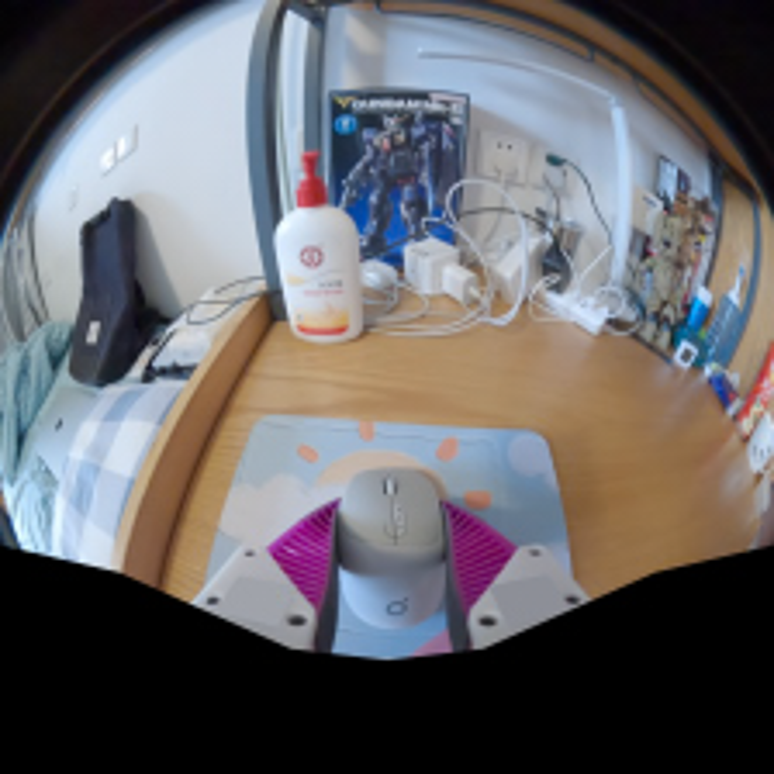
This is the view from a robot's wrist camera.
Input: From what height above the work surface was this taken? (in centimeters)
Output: 20.9 cm
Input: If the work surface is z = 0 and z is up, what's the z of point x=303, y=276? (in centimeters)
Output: 8.7 cm
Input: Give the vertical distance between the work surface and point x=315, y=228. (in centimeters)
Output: 13.4 cm
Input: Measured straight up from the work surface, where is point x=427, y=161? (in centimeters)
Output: 18.4 cm
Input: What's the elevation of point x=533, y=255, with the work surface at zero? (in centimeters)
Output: 8.6 cm
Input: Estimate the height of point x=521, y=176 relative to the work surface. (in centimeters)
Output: 17.9 cm
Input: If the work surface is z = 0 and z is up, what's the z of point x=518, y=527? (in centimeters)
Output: 0.0 cm
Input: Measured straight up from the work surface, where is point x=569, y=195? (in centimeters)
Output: 17.1 cm
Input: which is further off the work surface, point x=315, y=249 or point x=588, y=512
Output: point x=315, y=249
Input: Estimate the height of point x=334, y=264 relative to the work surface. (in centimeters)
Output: 9.7 cm
